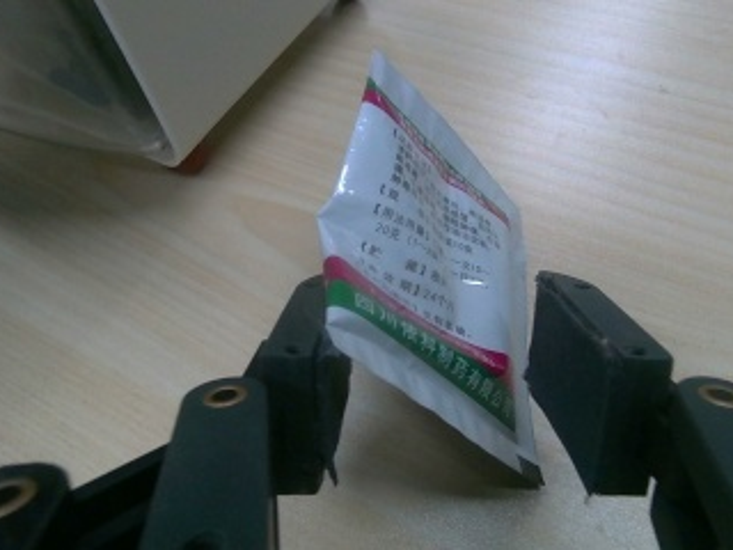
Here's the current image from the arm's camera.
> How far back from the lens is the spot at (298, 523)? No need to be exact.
About 11 cm.
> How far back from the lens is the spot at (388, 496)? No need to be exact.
About 11 cm.
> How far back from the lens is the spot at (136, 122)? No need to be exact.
About 14 cm.
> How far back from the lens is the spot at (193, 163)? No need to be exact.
About 18 cm.
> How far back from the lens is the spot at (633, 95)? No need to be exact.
About 18 cm.
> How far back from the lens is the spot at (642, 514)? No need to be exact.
About 11 cm.
